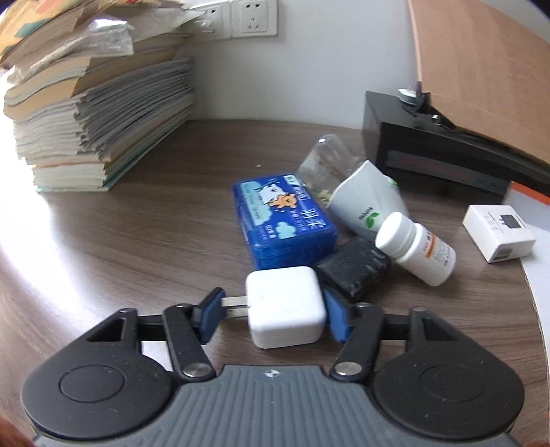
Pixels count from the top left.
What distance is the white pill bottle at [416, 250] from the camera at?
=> Approx. 148 millimetres.
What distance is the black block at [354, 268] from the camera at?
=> Approx. 157 millimetres.
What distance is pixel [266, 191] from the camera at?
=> Approx. 204 millimetres.
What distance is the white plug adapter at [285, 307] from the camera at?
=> Approx. 125 millimetres.
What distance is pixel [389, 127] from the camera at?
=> Approx. 221 millimetres.
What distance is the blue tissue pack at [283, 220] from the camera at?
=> Approx. 176 millimetres.
